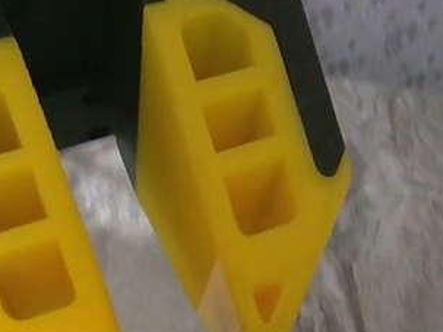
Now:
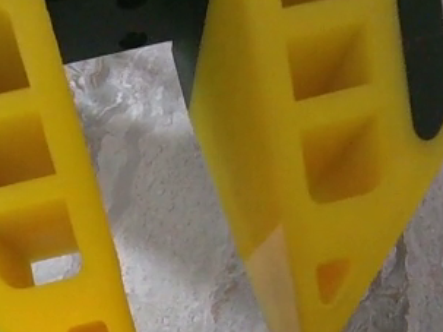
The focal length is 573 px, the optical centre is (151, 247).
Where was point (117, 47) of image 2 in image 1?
moved
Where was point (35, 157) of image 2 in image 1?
moved
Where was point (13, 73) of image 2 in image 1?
moved
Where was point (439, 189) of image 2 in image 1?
[394, 276]
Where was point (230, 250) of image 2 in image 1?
out of view
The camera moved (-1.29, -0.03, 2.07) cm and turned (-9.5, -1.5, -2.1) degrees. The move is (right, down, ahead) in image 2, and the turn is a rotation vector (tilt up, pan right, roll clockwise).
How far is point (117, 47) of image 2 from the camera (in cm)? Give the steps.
Match in image 1: it moved, so can't triangulate
Depth ≈ 12.9 cm
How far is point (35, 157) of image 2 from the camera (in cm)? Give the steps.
Match in image 1: it moved, so can't triangulate
Depth ≈ 7.8 cm
